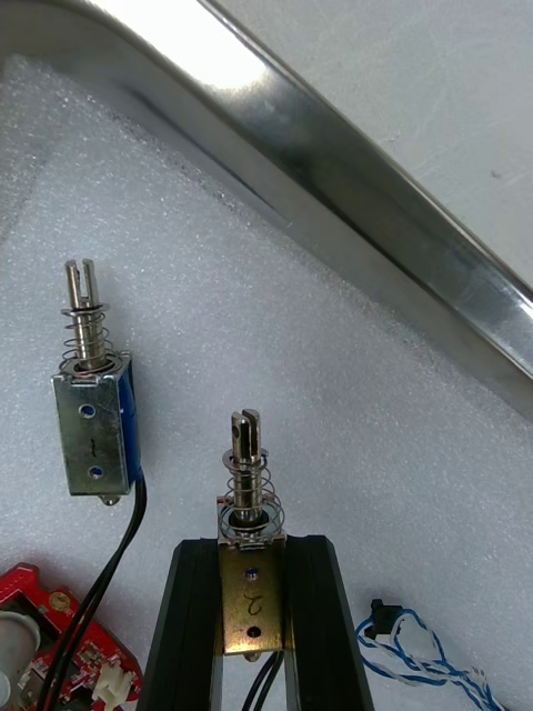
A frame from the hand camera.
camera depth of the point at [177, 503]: 12 cm
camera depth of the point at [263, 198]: 9 cm
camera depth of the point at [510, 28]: 9 cm
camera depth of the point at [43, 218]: 9 cm
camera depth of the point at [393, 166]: 7 cm
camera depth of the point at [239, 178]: 9 cm
